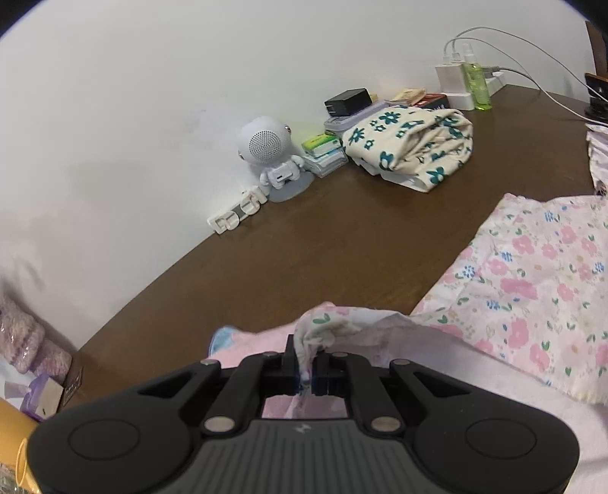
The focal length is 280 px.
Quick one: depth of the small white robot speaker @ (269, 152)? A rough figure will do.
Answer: Roughly 39 cm.
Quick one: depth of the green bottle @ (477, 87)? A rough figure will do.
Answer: Roughly 34 cm.
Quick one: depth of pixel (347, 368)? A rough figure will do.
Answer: Roughly 9 cm.
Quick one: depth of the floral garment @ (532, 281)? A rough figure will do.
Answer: Roughly 16 cm.
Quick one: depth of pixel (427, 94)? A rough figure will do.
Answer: Roughly 42 cm.
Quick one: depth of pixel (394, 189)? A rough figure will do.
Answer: Roughly 32 cm.
